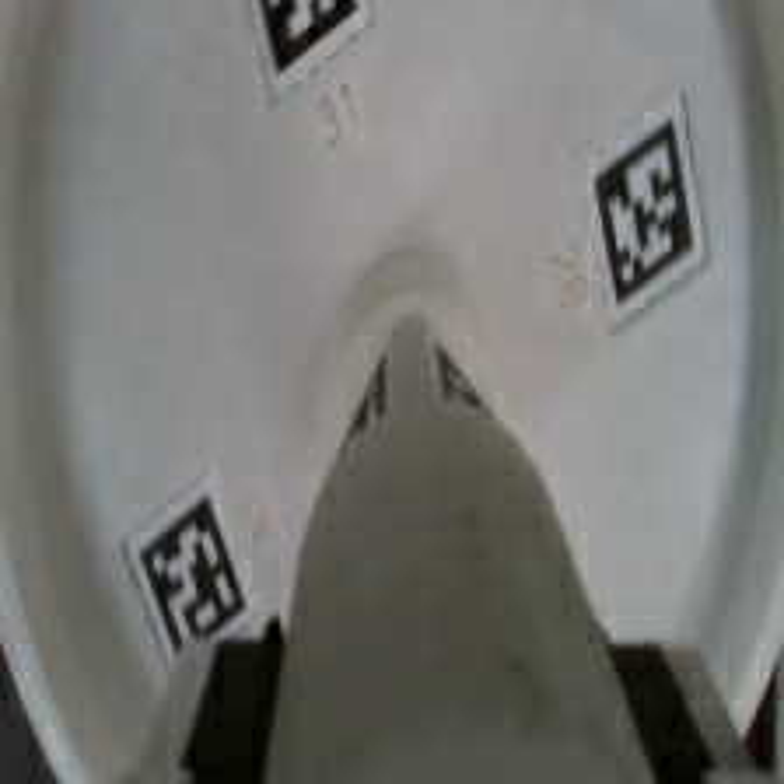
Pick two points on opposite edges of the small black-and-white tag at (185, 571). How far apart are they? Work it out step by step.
True size ≈ 2.3 cm
Edges: (142, 587), (228, 556)
Size in the image = √((228 - 142)² + (587 - 556)²) = 91 px
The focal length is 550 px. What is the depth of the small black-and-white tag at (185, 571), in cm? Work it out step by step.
Depth = focal length · true size / size in the image = 550 · 2.3 / 91 = 13.9 cm
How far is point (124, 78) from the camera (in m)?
0.125
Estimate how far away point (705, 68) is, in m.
0.129
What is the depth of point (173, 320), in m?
0.135
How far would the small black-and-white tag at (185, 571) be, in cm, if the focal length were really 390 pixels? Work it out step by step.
Depth = focal length · true size / size in the image = 390 · 2.3 / 91 = 9.9 cm
